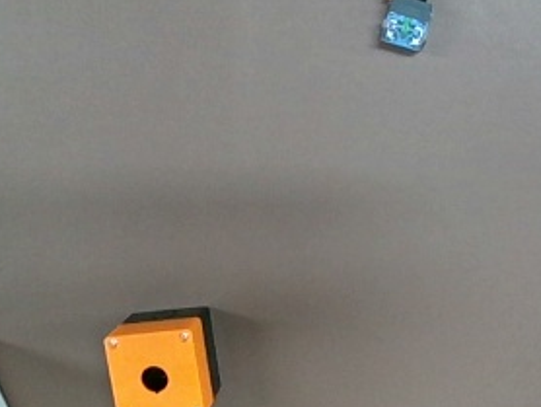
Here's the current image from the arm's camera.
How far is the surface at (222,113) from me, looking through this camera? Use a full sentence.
Along the camera's viewing axis, the surface at (222,113) is 63.8 centimetres out.

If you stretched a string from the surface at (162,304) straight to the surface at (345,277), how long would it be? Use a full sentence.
The segment joining the surface at (162,304) and the surface at (345,277) has a length of 16.1 centimetres.

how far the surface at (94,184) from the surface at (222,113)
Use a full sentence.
The distance separating the surface at (94,184) and the surface at (222,113) is roughly 12.6 centimetres.

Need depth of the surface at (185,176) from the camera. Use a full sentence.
The camera's distance to the surface at (185,176) comes out to 65.1 centimetres.

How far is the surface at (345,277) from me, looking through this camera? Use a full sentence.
The surface at (345,277) has a depth from the camera of 64.3 centimetres.

